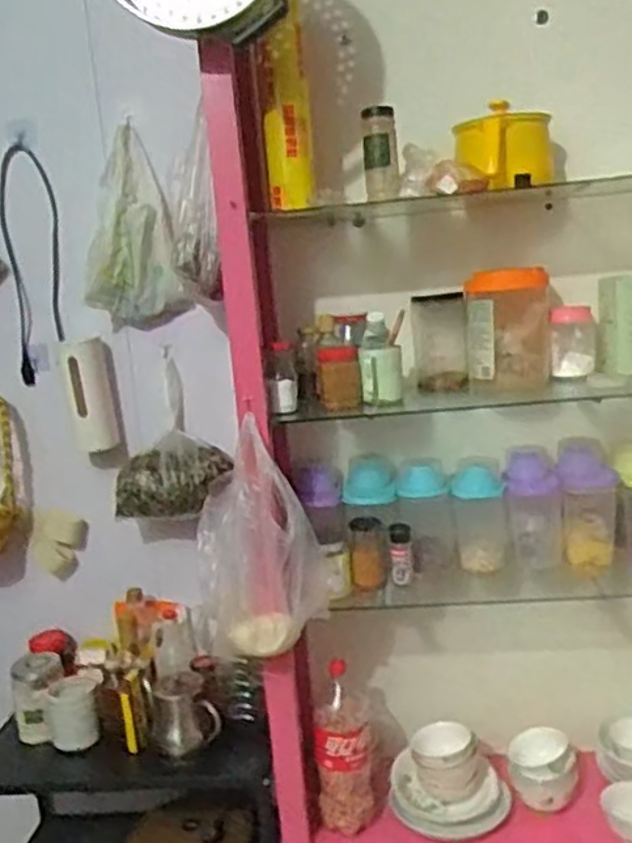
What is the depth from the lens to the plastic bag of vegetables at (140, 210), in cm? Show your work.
Opposite edges: (117, 126), (171, 318)
Physical size parallel to the image plane ≈ 42.4 cm
Size in pixels = sqrt((171 - 117)^2 + (318 - 126)^2) = 199 px
Focal length ≈ 790 px
Distance = focal length * physical size / size in pixels = 790 * 42.4 / 199 = 168.3 cm
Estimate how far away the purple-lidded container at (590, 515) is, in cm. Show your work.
Opposite edges: (583, 437), (596, 574)
Physical size parallel to the image plane ≈ 25.5 cm
Size in pixels = sqrt((596 - 583)^2 + (574 - 437)^2) = 138 px
Distance = focal length * physical size / size in pixels = 790 * 25.5 / 138 = 146.0 cm
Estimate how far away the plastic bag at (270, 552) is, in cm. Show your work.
Opposite edges: (249, 413), (269, 657)
Physical size parallel to the image plane ≈ 40.6 cm
Size in pixels = sqrt((269 - 249)^2 + (657 - 413)^2) = 245 px
Distance = focal length * physical size / size in pixels = 790 * 40.6 / 245 = 130.9 cm
